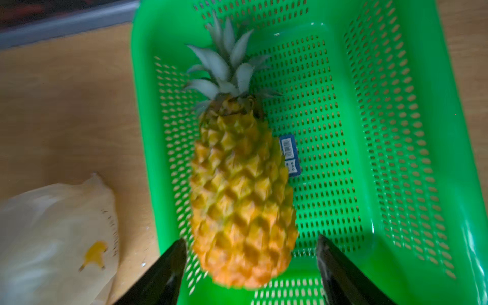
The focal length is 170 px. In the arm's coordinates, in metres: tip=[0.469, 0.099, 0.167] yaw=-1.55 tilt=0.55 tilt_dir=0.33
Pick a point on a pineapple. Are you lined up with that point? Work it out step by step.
Pineapple: pixel (243, 217)
Spot straight below the gripper: (258, 221)
Offset right in the picture ≈ -0.013 m
Offset up in the picture ≈ 0.002 m
Picture right, in the arm's axes = (cos(yaw), sin(yaw)) = (cos(-1.55), sin(-1.55)) = (0.021, -1.000)
Picture up, in the arm's axes = (-sin(yaw), cos(yaw)) = (1.000, 0.021)
Move = offset right × picture right + offset up × picture up = -0.013 × (0.021, -1.000) + 0.002 × (1.000, 0.021) = (0.002, 0.013) m
New position = tip + move = (0.469, 0.099) + (0.002, 0.013) = (0.471, 0.112) m
Distance to move = √(0.002² + 0.013²) = 0.013 m
Lined up (within 0.02 m)? 0.013 < 0.02, so yes
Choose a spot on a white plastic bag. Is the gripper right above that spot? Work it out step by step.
White plastic bag: pixel (60, 236)
Spot straight below the gripper: (258, 221)
Offset right in the picture ≈ -0.246 m
Offset up in the picture ≈ -0.040 m
Picture right, in the arm's axes = (cos(yaw), sin(yaw)) = (cos(-1.55), sin(-1.55)) = (0.021, -1.000)
Picture up, in the arm's axes = (-sin(yaw), cos(yaw)) = (1.000, 0.021)
Move = offset right × picture right + offset up × picture up = -0.246 × (0.021, -1.000) + (-0.040) × (1.000, 0.021) = (-0.045, 0.245) m
New position = tip + move = (0.469, 0.099) + (-0.045, 0.245) = (0.424, 0.344) m
Distance to move = √((-0.045)² + 0.245²) = 0.249 m
Lined up (within 0.02 m)? 0.249 ≥ 0.02, so no
